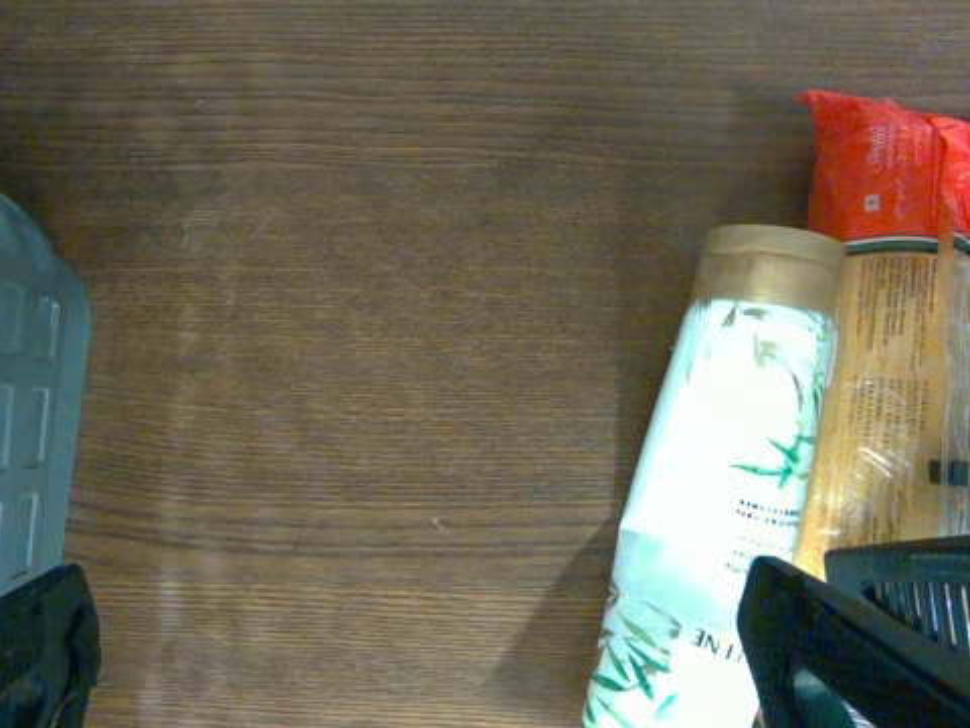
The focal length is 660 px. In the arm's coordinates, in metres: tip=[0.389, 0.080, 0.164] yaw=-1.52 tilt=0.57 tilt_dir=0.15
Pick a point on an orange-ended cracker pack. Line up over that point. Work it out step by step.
Orange-ended cracker pack: pixel (930, 180)
Going straight down, the gripper lands at: (446, 495)
Offset right in the image: about 0.172 m
Offset up in the image: about 0.114 m
Image right, in the arm's axes = (cos(yaw), sin(yaw)) = (cos(-1.52), sin(-1.52)) = (0.051, -0.999)
Image up, in the arm's axes = (-sin(yaw), cos(yaw)) = (0.999, 0.051)
Move = offset right * image right + offset up * image up = 0.172 * (0.051, -0.999) + 0.114 * (0.999, 0.051) = (0.123, -0.166) m
Target = tip + move = (0.389, 0.080) + (0.123, -0.166) = (0.512, -0.086) m
Length of the move = sqrt(0.123^2 + (-0.166)^2) = 0.207 m
Lined up to begin with (within 0.02 m)? 0.207 >= 0.02, so no
